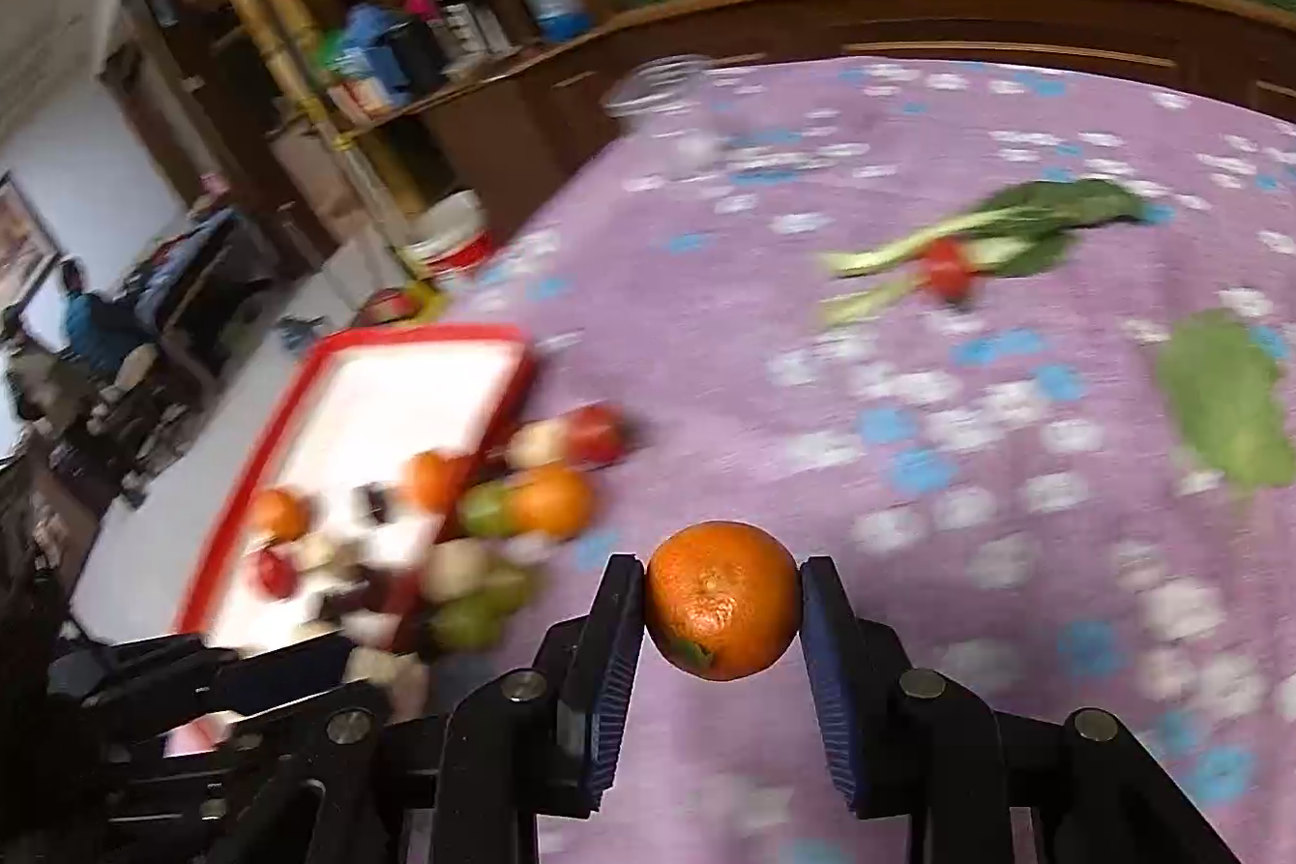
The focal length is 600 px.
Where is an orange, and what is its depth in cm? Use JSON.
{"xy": [725, 608], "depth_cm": 10.9}
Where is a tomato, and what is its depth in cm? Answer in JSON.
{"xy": [945, 267], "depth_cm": 26.8}
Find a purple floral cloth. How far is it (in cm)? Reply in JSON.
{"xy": [999, 490], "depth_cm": 21.4}
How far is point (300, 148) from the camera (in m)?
3.36
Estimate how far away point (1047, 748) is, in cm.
6.6
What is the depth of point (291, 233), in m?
2.80
